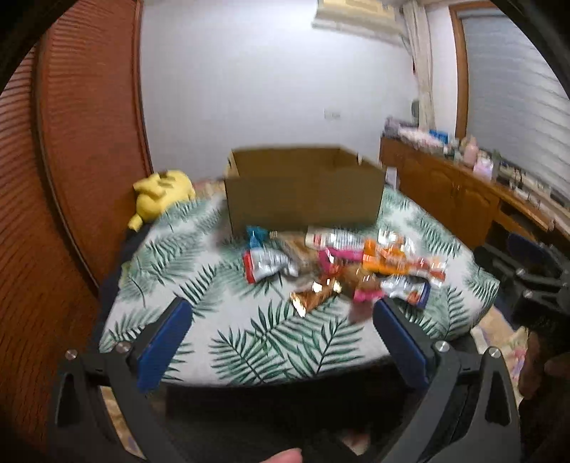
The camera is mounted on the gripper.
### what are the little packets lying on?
a white sheet with green leaves

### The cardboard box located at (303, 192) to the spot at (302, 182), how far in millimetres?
19mm

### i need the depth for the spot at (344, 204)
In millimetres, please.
412mm

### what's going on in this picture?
a robot's gripper is pointed at a bed with a leaf-print sheet, where a pile of packaged snacks sits in front of an open brown box and a yellow plush toy lies off to the left.

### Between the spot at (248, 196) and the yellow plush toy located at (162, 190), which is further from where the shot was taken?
The yellow plush toy located at (162, 190)

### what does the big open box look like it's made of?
cardboard

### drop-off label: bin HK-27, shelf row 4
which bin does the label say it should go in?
bin HK-27

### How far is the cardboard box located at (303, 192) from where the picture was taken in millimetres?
379mm

